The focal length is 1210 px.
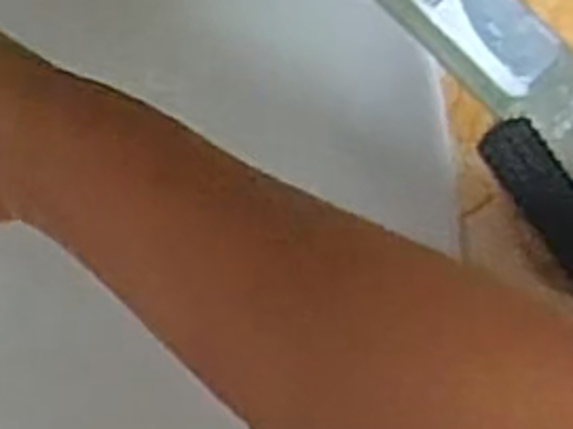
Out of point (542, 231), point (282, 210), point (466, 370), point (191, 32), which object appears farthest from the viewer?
point (191, 32)

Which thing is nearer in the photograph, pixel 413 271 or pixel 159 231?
pixel 413 271

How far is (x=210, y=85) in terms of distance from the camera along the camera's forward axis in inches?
22.14

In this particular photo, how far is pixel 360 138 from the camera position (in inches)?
20.88

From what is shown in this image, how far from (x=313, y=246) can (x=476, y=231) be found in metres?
0.17

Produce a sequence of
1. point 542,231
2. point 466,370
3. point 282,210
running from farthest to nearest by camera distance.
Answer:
point 542,231, point 282,210, point 466,370

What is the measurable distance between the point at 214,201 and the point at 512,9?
0.652 ft

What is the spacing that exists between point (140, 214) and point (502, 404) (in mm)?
127

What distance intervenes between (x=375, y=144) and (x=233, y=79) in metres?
0.08

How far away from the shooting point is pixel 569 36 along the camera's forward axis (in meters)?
0.52

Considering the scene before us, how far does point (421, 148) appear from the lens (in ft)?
1.68

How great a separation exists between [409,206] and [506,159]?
0.158 ft

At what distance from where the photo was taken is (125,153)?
1.213ft

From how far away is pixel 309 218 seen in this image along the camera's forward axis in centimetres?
34.8

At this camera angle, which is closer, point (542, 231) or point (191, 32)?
point (542, 231)

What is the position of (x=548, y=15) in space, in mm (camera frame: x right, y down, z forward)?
(110, -84, 513)

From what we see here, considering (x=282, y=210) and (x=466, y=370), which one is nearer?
(x=466, y=370)

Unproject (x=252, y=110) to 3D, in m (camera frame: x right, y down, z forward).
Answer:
(-0.016, -0.048, 0.558)

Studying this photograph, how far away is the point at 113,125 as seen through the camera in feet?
1.22

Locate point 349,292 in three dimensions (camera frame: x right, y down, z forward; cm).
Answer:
(1.7, 2.2, 33.8)

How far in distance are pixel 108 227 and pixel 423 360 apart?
11.1cm

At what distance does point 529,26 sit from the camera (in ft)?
1.64

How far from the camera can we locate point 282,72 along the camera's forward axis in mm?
544
